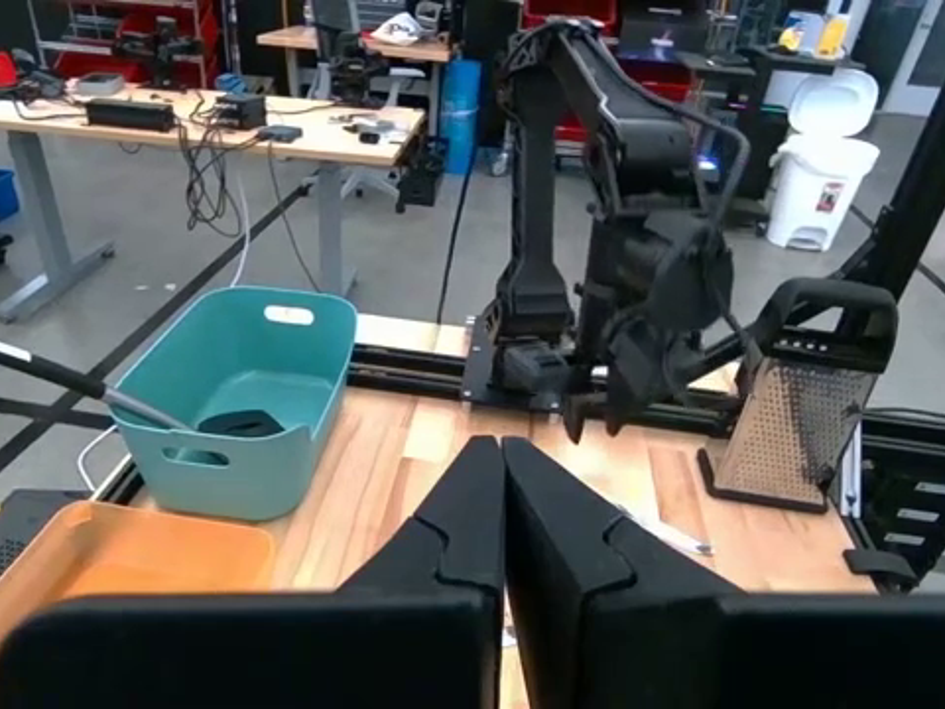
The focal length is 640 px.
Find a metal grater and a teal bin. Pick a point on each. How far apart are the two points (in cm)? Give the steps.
Metal grater: pixel (816, 375), depth ≈ 60.8 cm
Teal bin: pixel (254, 351), depth ≈ 80.3 cm
Offset across the image ≈ 59.5 cm
Depth offset = 80.3 − 60.8 = 19.5 cm
Total distance = √(offset across the image² + depth offset²) = √(59.5² + 19.5²) = 62.6 cm
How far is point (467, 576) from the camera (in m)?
0.061
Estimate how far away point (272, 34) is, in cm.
377.1
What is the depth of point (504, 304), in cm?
72.6
